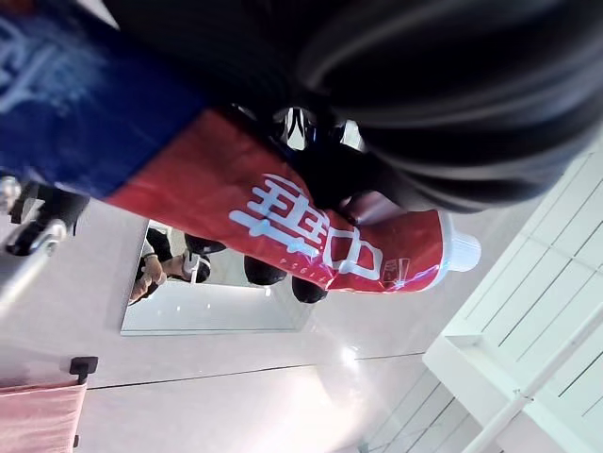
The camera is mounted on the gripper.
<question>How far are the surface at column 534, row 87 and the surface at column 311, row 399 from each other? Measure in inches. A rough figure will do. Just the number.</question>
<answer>57</answer>
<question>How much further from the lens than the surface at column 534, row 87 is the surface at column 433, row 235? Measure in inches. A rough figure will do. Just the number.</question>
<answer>3</answer>
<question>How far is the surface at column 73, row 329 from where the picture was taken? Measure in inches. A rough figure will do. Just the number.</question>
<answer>24</answer>
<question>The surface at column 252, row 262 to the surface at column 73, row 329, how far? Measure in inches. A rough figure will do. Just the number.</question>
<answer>28</answer>
